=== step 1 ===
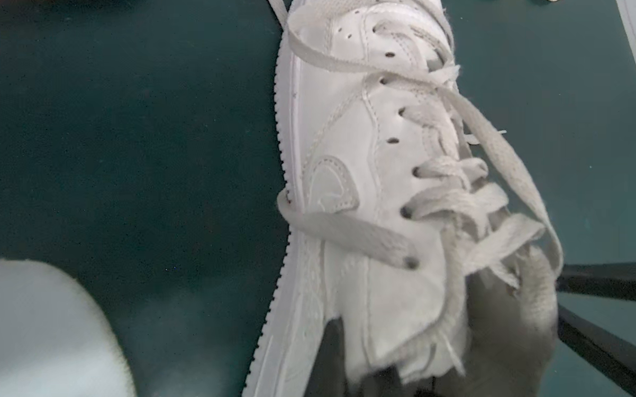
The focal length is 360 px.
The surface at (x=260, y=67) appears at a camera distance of 0.178m.
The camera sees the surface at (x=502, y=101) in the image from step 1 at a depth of 0.256m.
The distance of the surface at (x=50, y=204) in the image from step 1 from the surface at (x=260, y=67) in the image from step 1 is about 0.100m.
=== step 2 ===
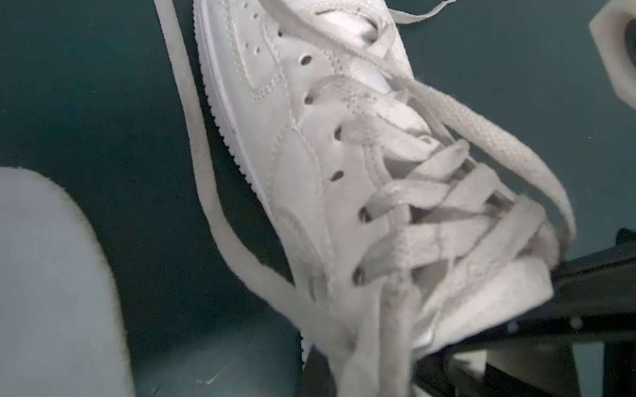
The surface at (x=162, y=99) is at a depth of 0.165m.
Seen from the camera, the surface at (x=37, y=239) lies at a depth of 0.131m.
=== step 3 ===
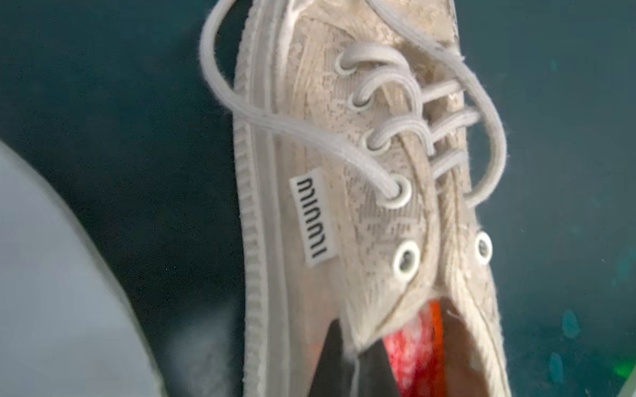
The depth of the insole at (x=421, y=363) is 0.106m.
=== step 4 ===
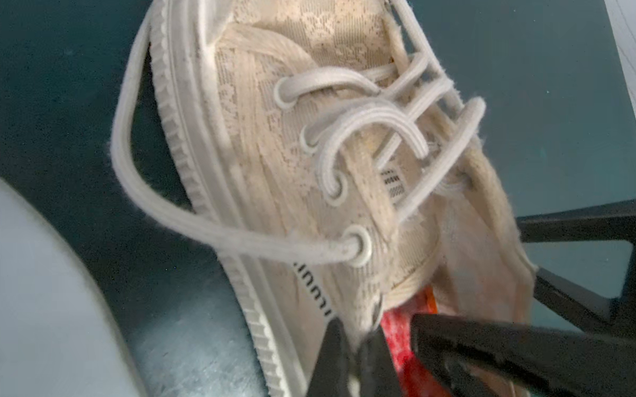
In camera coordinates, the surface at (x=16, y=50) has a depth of 0.120m.
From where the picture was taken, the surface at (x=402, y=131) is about 0.108m away.
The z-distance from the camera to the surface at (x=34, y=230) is 0.109m.
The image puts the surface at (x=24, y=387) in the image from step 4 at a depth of 0.109m.
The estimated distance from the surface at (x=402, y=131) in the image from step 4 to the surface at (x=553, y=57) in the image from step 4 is 0.267m.
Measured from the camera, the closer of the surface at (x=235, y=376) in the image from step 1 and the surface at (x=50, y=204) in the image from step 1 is the surface at (x=50, y=204) in the image from step 1.
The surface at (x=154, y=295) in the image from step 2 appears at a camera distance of 0.153m.
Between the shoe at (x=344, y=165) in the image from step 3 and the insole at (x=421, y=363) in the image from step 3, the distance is 0.058m.
